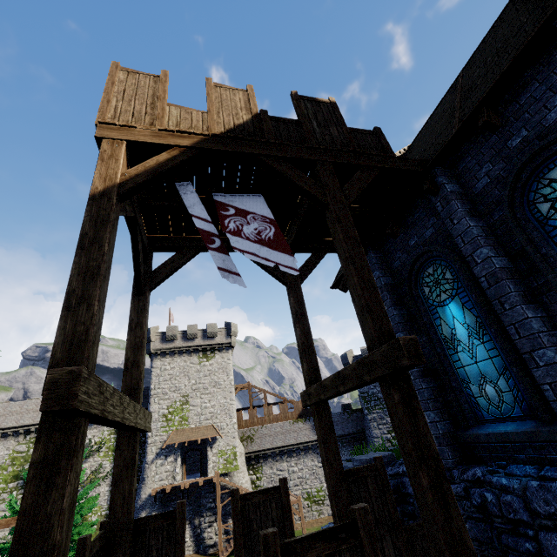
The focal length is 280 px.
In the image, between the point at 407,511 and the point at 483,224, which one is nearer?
the point at 483,224

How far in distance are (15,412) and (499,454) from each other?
4365 cm

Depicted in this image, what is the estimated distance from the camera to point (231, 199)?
5.91 m

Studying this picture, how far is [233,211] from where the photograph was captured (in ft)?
18.2

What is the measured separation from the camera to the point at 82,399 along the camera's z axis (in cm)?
239

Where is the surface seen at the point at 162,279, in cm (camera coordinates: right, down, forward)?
(-285, 3, 684)

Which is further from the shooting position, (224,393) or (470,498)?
(224,393)

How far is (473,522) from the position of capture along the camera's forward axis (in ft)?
17.4

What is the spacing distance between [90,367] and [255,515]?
427cm

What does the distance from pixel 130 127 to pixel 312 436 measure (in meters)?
37.4

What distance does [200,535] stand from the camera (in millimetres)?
27188

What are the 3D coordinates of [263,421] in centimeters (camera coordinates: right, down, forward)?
(-196, 1838, 3575)

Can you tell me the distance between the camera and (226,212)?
547cm

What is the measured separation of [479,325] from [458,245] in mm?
1765

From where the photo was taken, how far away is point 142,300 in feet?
20.9

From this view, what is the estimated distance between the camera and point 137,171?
4.46 metres

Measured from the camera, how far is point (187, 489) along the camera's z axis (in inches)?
1120

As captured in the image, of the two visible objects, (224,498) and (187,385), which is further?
(187,385)

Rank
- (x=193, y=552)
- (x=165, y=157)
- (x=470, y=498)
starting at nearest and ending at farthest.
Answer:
(x=165, y=157)
(x=470, y=498)
(x=193, y=552)

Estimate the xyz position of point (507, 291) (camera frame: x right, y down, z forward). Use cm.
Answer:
(399, 23, 485)

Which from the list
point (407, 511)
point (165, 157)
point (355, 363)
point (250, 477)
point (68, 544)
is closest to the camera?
point (68, 544)

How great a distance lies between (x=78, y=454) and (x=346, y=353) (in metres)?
36.2

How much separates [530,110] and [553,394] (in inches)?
186
